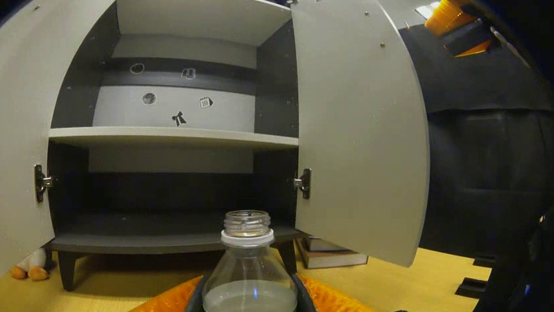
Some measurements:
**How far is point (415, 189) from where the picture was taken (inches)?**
About 8.4 in.

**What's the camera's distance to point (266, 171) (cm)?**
Roughly 55.4 cm from the viewpoint.

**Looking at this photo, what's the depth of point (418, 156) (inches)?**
That's 8.4 in.

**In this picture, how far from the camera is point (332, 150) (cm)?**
Roughly 34.5 cm from the viewpoint.

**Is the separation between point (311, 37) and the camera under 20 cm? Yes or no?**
no

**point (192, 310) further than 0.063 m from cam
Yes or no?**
yes

